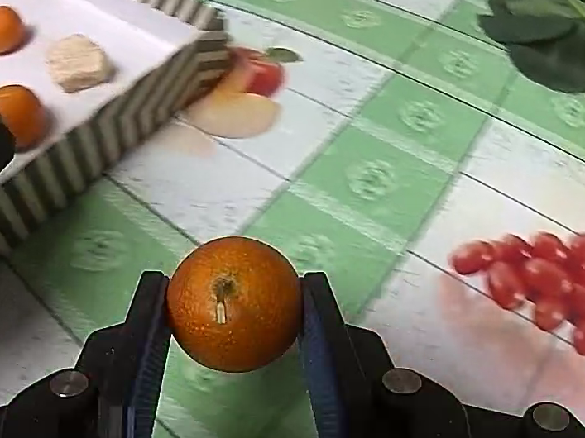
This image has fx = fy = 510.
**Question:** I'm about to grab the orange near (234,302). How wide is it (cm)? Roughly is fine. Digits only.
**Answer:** 3

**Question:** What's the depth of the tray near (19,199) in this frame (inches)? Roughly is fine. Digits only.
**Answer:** 7

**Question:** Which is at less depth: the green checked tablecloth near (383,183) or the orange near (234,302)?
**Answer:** orange

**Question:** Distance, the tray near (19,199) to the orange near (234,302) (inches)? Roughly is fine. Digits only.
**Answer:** 5

